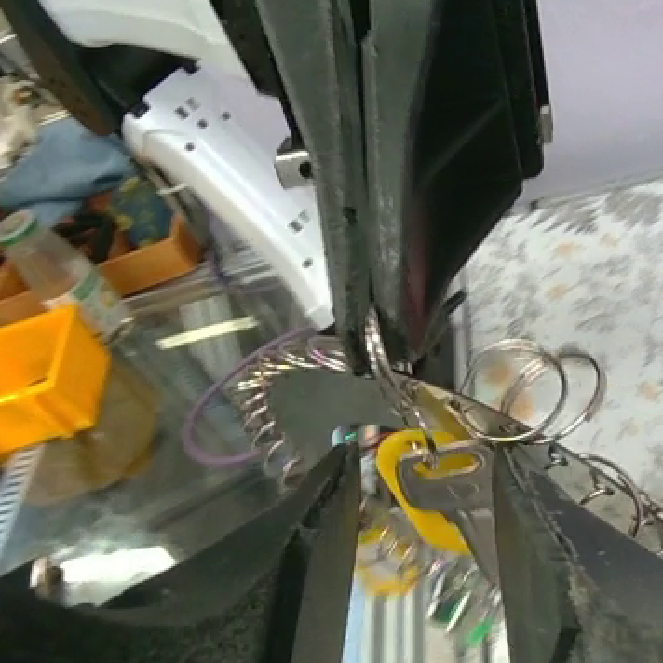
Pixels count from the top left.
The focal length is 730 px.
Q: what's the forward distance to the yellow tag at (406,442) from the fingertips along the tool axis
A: approximately 11 millimetres
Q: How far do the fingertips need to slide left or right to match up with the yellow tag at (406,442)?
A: 5 millimetres left
